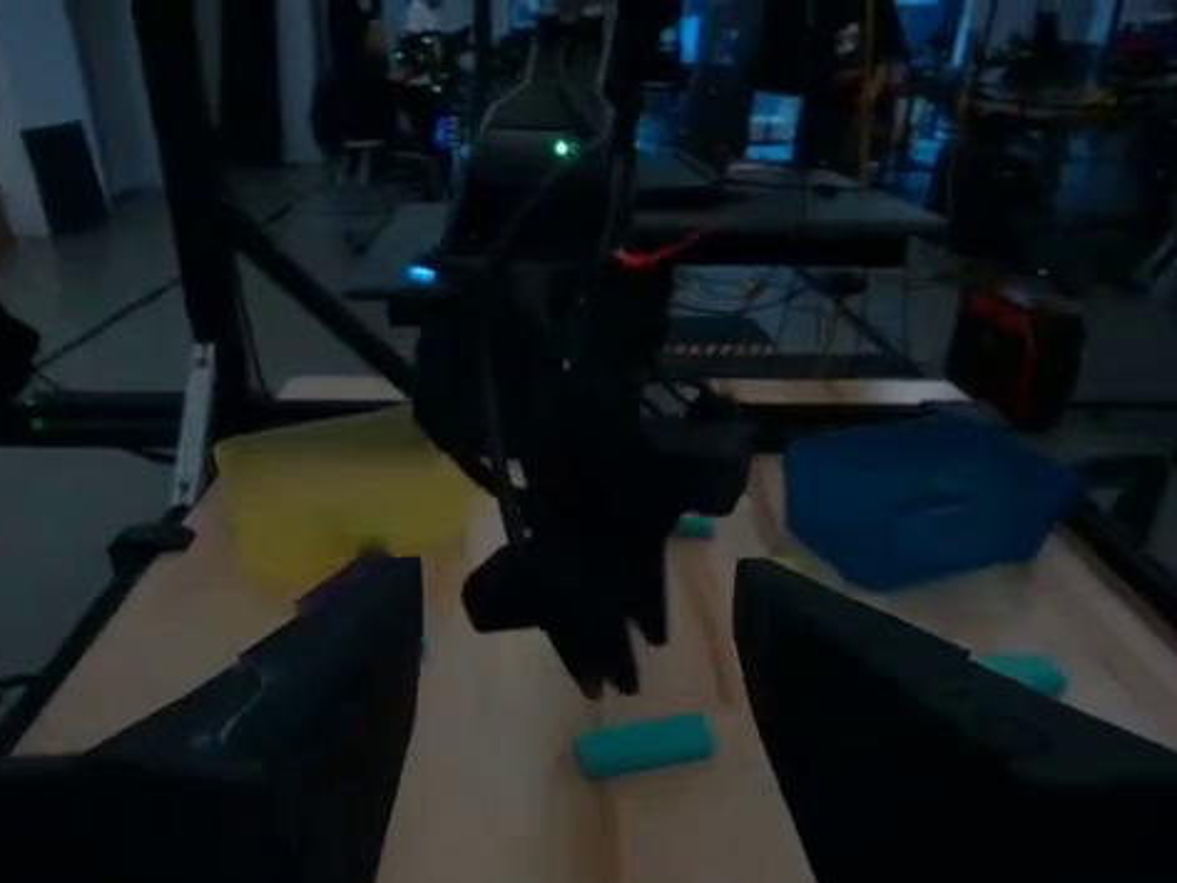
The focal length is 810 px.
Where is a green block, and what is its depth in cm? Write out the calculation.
Location: (663, 742)
Edge pixels: (579, 758), (713, 732)
Apparent span = sqrt((713 - 579)**2 + (758 - 732)**2) = 136 px
Real span ~ 7.8 cm
Distance from the camera = focal length * real span / apparent span = 810 * 7.8 / 136 = 46.5 cm
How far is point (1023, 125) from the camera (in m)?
4.22
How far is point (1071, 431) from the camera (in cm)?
264.5
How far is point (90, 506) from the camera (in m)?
2.25
